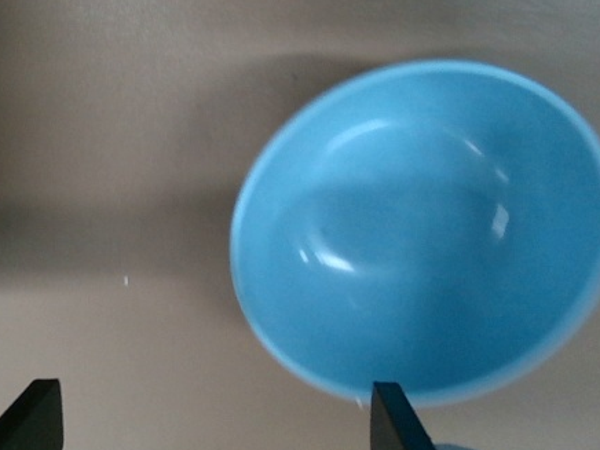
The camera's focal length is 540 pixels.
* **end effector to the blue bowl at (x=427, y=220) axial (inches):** 2.9
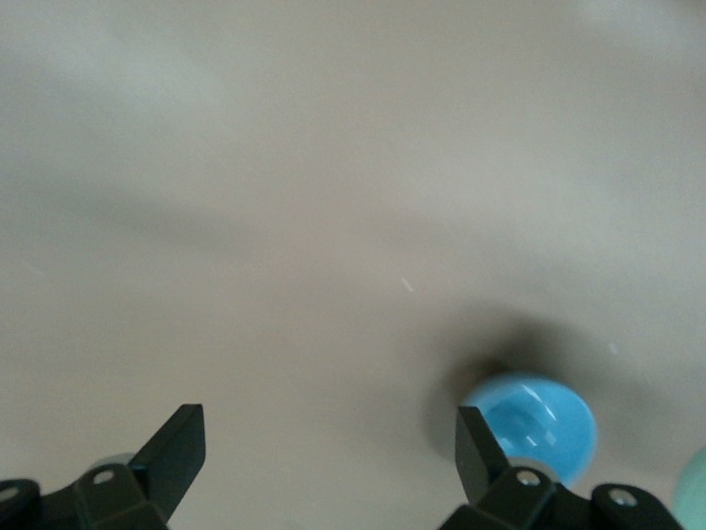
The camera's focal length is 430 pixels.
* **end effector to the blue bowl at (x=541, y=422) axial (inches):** 9.9
